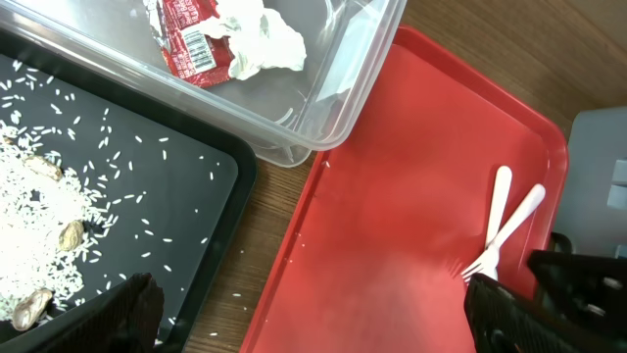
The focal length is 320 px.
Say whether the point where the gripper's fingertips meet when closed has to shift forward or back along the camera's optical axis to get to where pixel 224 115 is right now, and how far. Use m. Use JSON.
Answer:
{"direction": "forward", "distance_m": 0.075}

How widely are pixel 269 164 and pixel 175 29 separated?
125 mm

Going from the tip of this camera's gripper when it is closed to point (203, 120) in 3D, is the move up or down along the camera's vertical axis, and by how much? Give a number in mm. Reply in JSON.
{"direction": "up", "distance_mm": 74}

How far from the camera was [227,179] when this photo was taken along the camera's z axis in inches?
10.39

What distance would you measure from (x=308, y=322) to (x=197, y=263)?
11.2 cm

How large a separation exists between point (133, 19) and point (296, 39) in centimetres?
12.5

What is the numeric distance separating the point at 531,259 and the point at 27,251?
39.0 centimetres

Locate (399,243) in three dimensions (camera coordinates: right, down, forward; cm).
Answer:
(8.5, 6.6, 31.8)

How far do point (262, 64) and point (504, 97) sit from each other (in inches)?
10.69

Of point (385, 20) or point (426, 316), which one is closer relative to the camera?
point (385, 20)

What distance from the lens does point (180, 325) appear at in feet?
0.813

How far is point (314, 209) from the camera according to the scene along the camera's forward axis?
0.950 ft

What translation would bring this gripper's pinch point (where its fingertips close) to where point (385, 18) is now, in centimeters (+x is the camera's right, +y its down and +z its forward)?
(4.6, -13.5, 10.6)

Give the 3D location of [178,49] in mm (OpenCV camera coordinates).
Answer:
(-103, -97, 239)

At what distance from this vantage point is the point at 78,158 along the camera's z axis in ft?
0.749

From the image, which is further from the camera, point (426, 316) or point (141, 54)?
point (426, 316)

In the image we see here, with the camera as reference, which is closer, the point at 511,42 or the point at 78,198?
the point at 78,198

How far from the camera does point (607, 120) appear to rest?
37.5cm

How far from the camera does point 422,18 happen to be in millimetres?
332

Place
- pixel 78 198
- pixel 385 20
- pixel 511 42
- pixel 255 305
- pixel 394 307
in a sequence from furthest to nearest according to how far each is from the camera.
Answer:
pixel 511 42
pixel 394 307
pixel 255 305
pixel 78 198
pixel 385 20

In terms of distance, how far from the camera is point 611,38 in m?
0.438

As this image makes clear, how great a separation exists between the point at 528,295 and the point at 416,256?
0.166m

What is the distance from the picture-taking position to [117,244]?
9.29 inches

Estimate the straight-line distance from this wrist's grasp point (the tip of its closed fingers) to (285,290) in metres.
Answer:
0.197

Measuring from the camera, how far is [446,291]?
0.337 meters

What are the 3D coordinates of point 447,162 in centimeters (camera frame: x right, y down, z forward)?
(14.2, -1.6, 33.8)

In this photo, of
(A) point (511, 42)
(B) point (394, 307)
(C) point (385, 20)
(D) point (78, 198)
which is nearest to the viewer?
(C) point (385, 20)
